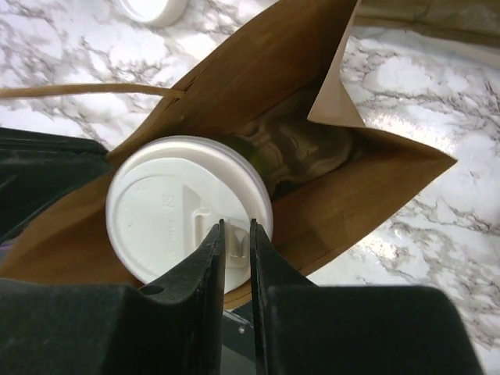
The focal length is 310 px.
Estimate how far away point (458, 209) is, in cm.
39.8
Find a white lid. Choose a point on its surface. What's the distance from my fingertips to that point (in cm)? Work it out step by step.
Where the fingertips would meet: at (239, 229), depth: about 14.9 cm
White lid: at (181, 183), depth: about 14.5 cm
Ahead = object depth - fingertip depth = 14.5 - 14.9 = -0.4 cm
Right of the fingertips: about -2.7 cm
Down from the fingertips: about -2.2 cm
Total distance = sqrt(ahead^2 + right^2 + down^2) = sqrt((-0.4)^2 + (-2.7)^2 + (-2.2)^2) = 3.5 cm
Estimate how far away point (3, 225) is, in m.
0.141
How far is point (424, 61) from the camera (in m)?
0.377
